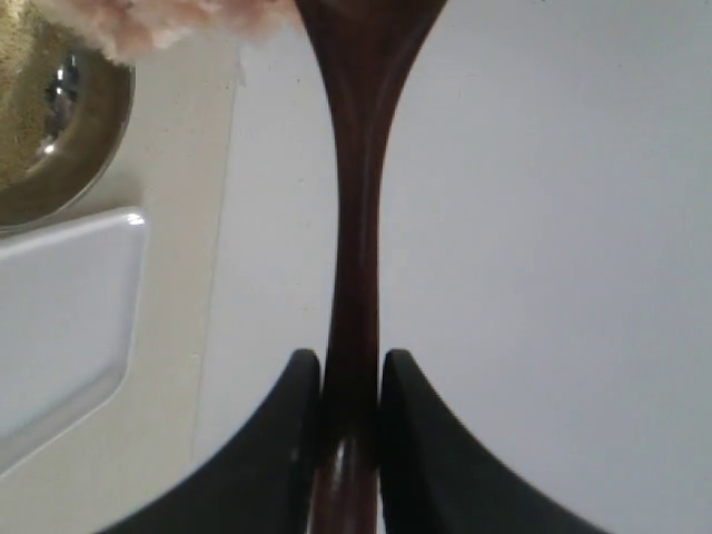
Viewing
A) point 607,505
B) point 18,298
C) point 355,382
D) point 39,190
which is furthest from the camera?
point 607,505

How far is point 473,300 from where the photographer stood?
1.772 feet

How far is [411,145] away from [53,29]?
1.028 ft

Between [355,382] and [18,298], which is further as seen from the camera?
[18,298]

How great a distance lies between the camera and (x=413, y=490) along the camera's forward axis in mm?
73

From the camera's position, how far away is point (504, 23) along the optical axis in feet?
1.50

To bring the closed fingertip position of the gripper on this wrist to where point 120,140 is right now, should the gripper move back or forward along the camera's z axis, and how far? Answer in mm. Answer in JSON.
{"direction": "forward", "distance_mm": 210}

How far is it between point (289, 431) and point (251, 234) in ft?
1.81

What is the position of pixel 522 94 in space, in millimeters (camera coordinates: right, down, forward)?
(143, -127, 470)

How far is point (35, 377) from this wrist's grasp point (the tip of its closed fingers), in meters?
0.40

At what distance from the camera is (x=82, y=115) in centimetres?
32.0

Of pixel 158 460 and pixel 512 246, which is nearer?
pixel 512 246

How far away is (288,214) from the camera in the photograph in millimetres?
596

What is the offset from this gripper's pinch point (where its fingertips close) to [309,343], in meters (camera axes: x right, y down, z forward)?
(-0.051, 0.084, 0.517)

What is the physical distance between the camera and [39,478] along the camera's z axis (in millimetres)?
480

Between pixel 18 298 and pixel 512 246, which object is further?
pixel 512 246

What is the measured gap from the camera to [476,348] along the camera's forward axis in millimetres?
553

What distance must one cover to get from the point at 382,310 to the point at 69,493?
1.149 feet

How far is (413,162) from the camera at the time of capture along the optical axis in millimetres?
525

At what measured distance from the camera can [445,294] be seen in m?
0.55

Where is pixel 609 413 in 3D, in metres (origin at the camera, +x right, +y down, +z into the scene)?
(0.239, 0.159, 0.518)

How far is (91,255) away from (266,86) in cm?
23.8

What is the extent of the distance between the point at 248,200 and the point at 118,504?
0.38 metres

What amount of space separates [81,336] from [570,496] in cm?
49.2

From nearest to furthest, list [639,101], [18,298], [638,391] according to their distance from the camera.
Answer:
[18,298], [639,101], [638,391]

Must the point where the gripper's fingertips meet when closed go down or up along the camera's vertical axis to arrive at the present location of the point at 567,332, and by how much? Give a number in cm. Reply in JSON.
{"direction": "down", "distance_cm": 5.0}

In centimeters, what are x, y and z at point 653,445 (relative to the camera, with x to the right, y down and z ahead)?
(27.7, 18.7, 51.2)
